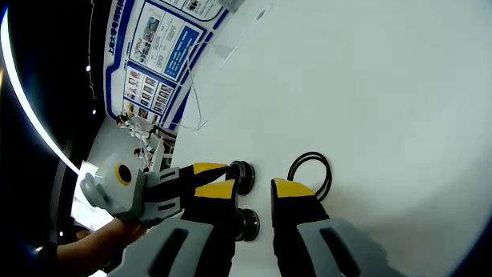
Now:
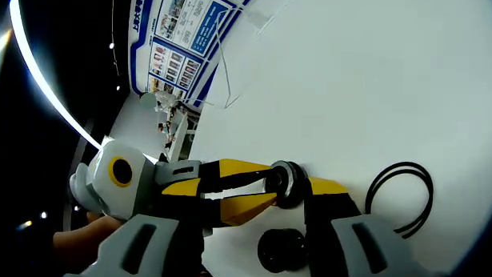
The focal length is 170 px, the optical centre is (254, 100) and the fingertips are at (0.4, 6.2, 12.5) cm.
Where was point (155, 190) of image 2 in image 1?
[146, 191]
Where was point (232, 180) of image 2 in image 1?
[203, 178]
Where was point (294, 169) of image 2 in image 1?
[244, 165]
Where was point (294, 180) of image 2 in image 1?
[243, 172]
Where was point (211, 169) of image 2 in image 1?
[187, 170]
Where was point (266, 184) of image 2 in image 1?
[227, 178]
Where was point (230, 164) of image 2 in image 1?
[201, 166]
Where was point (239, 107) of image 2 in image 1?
[209, 128]
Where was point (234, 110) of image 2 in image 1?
[206, 131]
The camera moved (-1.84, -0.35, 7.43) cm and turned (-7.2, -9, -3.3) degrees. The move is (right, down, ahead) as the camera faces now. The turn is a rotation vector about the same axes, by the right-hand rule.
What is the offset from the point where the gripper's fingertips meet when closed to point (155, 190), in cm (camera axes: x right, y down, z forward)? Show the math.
Match in image 1: (146, 191)
Lens distortion: too large to triangulate
Estimated depth ~ 14.6 cm
Right of the camera ~ -11.0 cm
Down from the camera ~ 9.9 cm
From the fingertips = (right, down, depth) - fingertips = (-11.0, 9.9, 14.6) - (0.4, 6.2, 12.5) = (-11.4, 3.7, 2.1) cm
Between the fingers? no
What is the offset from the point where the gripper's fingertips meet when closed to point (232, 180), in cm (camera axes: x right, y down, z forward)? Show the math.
Match in image 1: (203, 178)
Lens distortion: too large to triangulate
Estimated depth ~ 14.4 cm
Right of the camera ~ -2.1 cm
Down from the camera ~ 7.4 cm
From the fingertips = (right, down, depth) - fingertips = (-2.1, 7.4, 14.4) - (0.4, 6.2, 12.5) = (-2.5, 1.2, 1.9) cm
Between the fingers? no
